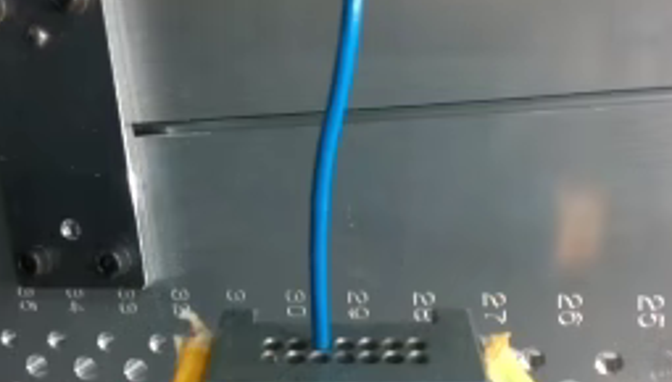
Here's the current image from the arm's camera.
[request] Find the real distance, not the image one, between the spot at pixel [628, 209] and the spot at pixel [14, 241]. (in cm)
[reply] approx. 19.1 cm
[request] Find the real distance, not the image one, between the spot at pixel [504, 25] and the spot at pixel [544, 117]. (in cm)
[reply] approx. 2.5 cm
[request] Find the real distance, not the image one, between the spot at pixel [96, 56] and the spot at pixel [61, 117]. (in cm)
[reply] approx. 2.3 cm
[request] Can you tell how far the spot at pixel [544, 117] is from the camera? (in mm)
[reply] approx. 207 mm
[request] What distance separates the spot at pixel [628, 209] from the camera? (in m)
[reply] approx. 0.204 m
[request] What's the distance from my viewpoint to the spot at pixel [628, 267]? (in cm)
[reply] approx. 20.6 cm
